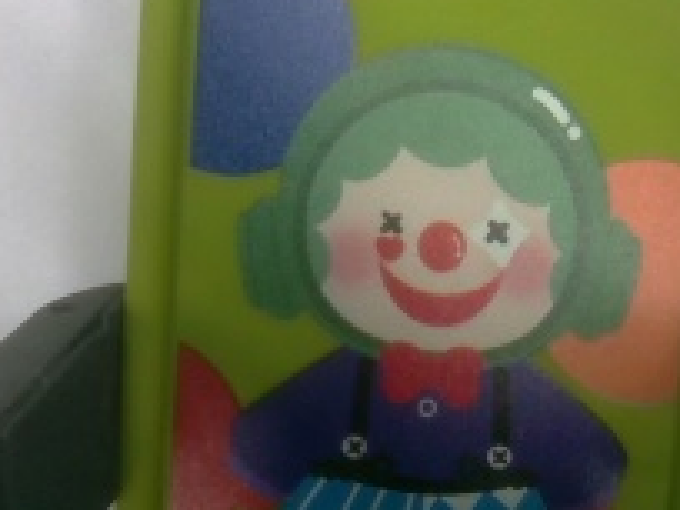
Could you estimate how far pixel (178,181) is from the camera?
about 81 millimetres
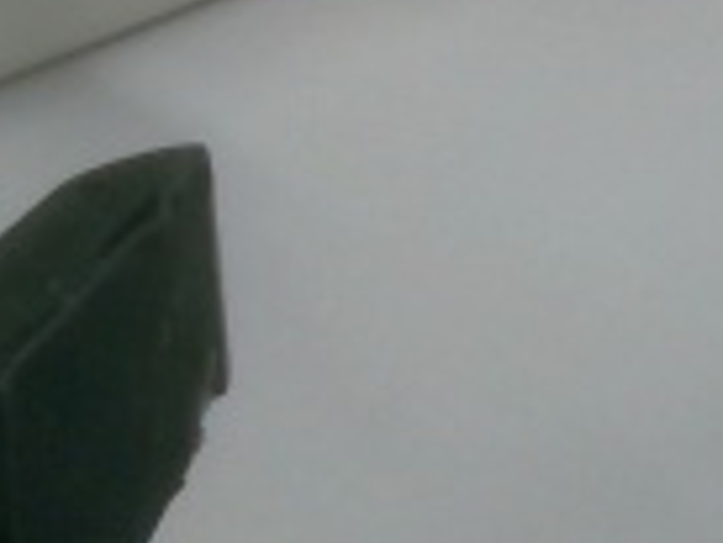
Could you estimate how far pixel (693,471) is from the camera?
about 235 millimetres
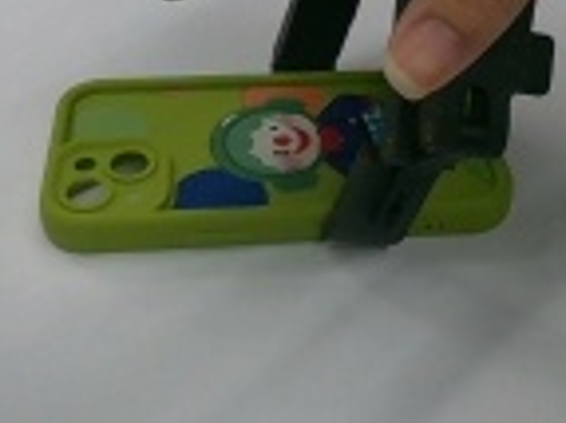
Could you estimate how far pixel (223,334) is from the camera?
about 248 millimetres
